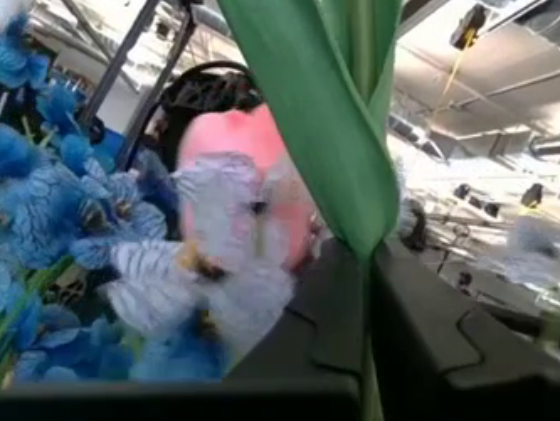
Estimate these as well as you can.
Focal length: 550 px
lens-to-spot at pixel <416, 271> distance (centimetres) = 8.9
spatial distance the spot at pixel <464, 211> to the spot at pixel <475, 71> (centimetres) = 145.3
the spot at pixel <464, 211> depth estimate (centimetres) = 511.9
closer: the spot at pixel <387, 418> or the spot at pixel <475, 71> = spot at pixel <387, 418>
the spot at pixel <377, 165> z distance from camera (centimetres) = 10.2
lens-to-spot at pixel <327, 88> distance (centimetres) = 9.9
